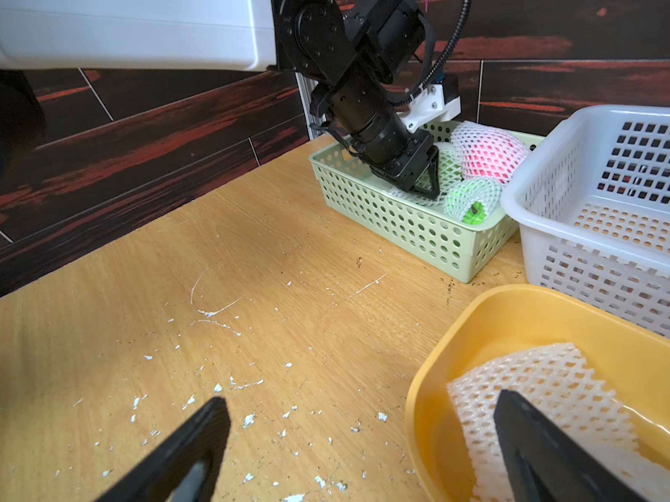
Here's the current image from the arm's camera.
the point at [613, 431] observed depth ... 162 mm
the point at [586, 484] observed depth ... 59 mm
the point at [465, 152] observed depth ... 370 mm
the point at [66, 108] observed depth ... 520 mm
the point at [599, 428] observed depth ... 162 mm
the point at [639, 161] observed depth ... 308 mm
